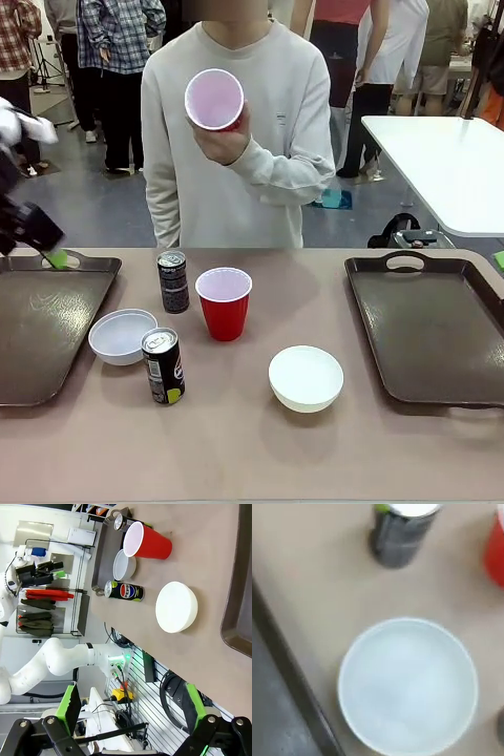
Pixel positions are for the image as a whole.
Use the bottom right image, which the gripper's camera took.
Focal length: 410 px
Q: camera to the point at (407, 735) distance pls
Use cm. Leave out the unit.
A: 35.2
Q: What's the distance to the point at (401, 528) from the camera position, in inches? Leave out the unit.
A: 11.9
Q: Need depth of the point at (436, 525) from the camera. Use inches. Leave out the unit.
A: 16.1
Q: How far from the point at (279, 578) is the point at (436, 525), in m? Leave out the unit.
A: 0.166
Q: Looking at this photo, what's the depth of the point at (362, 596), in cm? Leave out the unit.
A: 38.5
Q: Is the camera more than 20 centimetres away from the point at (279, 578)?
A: yes
